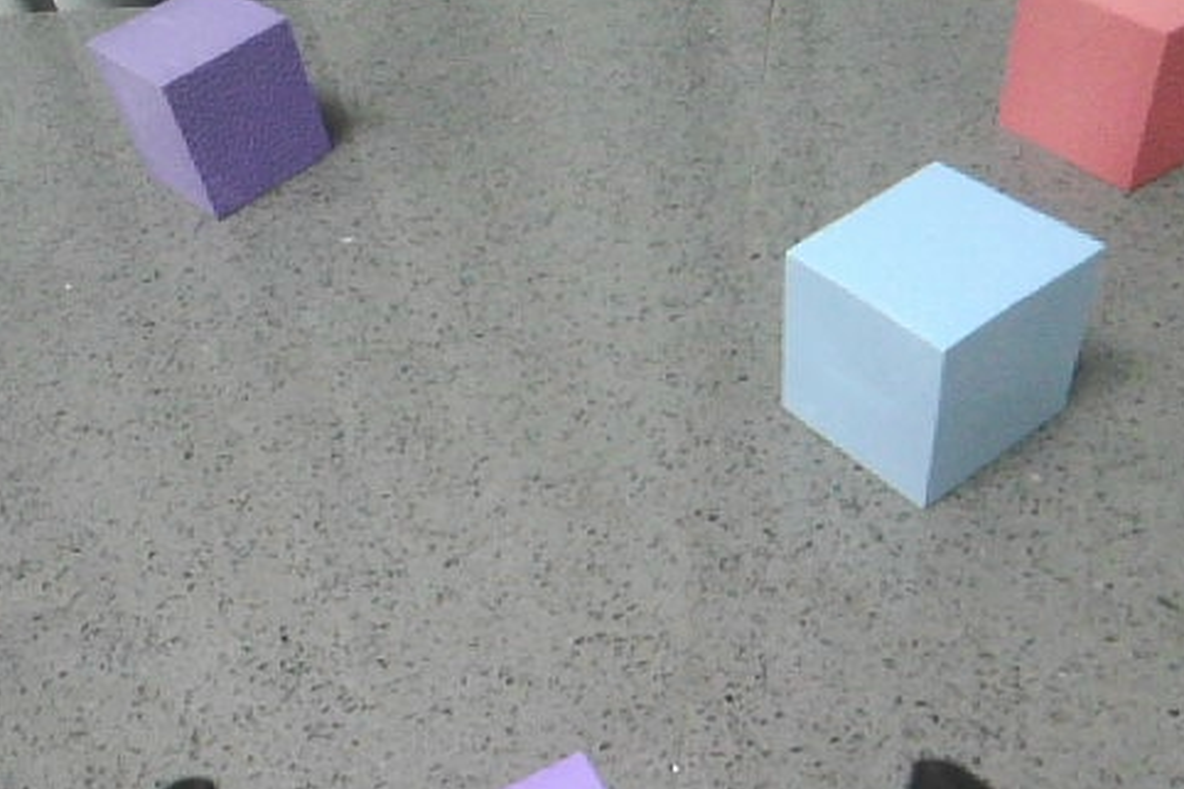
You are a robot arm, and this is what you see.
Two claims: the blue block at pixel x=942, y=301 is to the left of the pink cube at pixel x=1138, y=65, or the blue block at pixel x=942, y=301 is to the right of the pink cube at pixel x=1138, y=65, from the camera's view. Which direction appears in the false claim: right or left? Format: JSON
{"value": "right"}
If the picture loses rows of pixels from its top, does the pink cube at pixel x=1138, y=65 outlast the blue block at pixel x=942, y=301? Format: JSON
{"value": "no"}
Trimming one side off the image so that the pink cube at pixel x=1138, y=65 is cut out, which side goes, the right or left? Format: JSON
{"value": "right"}
